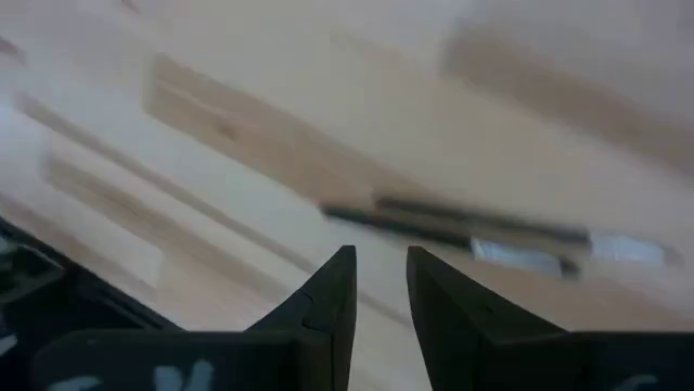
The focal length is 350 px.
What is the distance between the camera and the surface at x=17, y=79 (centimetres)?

Around 23.7 cm.

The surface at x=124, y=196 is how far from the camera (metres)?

Around 0.239 m.

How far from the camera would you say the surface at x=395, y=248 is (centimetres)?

Around 19.4 cm.

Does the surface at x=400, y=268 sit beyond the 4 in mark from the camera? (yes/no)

Yes.

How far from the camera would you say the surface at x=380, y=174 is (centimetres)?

Around 18.5 cm.

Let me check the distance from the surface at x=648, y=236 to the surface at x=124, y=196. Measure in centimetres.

Around 30.1 cm.

